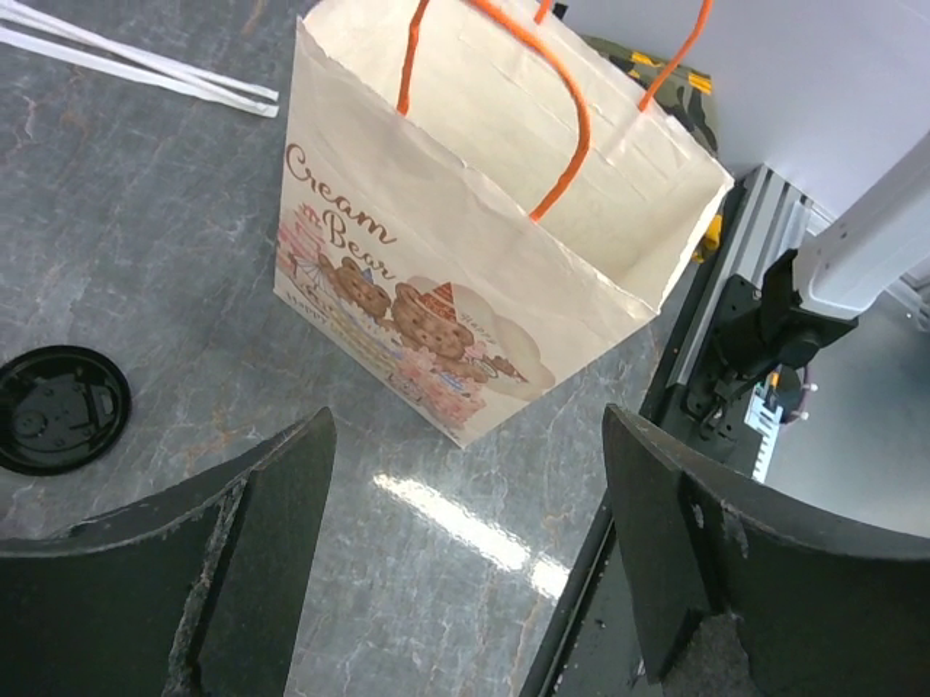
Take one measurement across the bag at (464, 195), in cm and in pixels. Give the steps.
Real size ≈ 20.3 cm
Edge pixels: (296, 37), (619, 340)
Size in the image = √((619 − 296)² + (340 − 37)²) = 443 px
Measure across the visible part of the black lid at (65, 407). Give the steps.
Real size ≈ 8.7 cm
Edge pixels: (65, 346), (65, 471)
Size in the image = 471 − 346 = 125 px
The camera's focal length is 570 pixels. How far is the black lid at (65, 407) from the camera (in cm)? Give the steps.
Depth = focal length × real size / size in the image = 570 × 8.7 / 125 = 39.7 cm
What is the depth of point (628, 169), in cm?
34.7
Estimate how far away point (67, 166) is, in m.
0.459
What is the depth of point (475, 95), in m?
0.366
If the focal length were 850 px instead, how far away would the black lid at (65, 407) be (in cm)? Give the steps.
Depth = focal length × real size / size in the image = 850 × 8.7 / 125 = 59.2 cm
